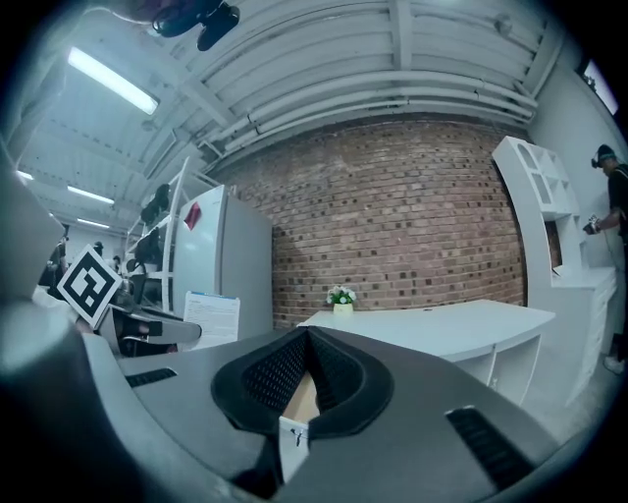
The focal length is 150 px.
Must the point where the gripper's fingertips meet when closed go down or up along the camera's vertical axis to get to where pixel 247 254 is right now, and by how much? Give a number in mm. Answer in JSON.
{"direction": "up", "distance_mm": 39}

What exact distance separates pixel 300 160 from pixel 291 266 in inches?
38.09

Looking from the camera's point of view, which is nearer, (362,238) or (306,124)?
(362,238)

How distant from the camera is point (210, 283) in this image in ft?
2.047

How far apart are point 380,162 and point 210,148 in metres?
1.820

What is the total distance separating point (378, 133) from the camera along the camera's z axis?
1.042 m

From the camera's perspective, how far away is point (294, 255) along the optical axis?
1.144 meters

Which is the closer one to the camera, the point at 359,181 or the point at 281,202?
the point at 359,181

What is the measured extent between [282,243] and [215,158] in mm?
1469

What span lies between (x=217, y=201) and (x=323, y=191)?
774mm

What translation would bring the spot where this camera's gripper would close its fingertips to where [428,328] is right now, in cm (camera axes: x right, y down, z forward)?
(49.7, 27.2, 39.4)

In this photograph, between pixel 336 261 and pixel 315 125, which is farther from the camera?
pixel 315 125

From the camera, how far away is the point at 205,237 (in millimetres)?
673

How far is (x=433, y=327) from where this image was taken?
0.498 meters

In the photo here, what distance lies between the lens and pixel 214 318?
0.660 ft

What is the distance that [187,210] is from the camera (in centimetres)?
77.1

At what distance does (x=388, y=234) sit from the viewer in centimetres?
95.1

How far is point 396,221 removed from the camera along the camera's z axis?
939 millimetres

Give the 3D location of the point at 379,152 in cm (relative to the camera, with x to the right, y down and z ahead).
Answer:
(53.6, -82.1, 102.5)

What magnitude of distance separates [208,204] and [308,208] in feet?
2.335

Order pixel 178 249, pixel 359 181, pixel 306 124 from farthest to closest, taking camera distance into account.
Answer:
pixel 306 124 > pixel 359 181 > pixel 178 249

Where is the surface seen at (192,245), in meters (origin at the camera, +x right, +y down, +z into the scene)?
(-0.688, -0.043, 0.706)

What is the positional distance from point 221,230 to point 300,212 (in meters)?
0.647

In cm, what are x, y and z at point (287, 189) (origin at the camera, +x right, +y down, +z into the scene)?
(-22.9, -56.1, 123.8)

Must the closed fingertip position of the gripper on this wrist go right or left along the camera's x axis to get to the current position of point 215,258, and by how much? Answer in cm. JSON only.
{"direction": "left", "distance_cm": 46.7}

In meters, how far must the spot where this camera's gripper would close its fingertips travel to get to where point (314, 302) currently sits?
0.996

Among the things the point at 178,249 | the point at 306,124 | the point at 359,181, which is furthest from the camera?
the point at 306,124
